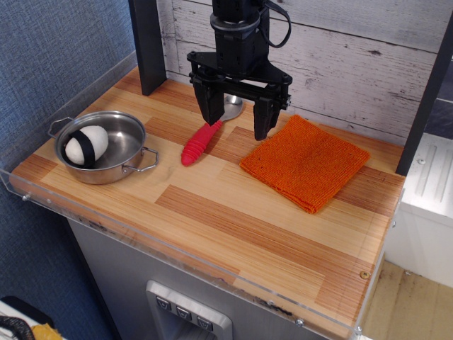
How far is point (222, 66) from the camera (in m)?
0.373
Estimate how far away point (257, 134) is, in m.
0.400
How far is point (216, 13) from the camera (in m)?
0.340
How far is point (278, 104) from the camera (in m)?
0.374
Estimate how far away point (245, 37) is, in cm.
34.5
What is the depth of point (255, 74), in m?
0.369
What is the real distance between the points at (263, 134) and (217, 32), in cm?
10.0
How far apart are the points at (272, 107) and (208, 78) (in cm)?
6.9
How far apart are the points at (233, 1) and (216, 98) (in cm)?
11.1
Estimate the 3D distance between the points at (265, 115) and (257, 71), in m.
0.038
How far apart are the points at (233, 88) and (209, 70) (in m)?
0.030
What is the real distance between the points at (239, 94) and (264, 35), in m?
0.055
